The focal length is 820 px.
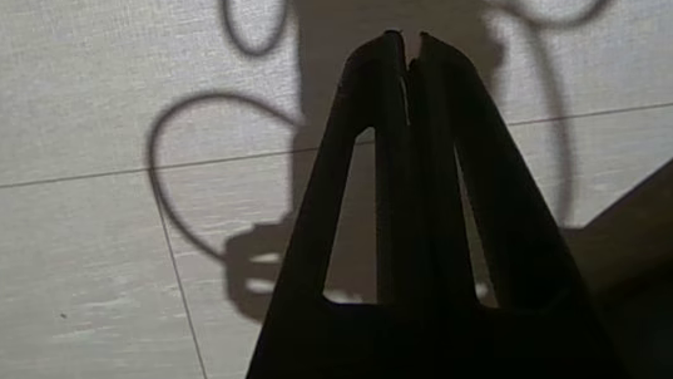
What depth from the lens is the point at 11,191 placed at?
49.7 centimetres

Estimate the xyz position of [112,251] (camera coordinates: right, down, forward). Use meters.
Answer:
(-0.140, 0.037, 0.517)

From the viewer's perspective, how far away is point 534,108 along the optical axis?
462 millimetres

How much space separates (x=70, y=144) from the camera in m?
0.48

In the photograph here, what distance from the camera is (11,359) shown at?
564 mm

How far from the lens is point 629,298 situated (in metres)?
0.51

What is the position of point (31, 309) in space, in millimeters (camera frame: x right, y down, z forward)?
(-198, 76, 542)

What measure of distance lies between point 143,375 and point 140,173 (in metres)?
0.16

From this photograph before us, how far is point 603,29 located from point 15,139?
341 mm

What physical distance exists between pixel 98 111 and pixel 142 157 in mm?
37

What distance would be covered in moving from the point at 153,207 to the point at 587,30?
0.27 metres

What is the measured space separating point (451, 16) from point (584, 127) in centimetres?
10.3

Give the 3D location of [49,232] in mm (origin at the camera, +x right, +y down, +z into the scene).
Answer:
(-178, 26, 511)

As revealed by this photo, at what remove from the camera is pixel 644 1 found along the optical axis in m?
0.43

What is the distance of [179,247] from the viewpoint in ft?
1.69

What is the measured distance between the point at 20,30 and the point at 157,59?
0.252ft

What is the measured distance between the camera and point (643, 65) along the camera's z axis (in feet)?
1.47

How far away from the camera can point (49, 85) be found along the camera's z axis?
0.46m
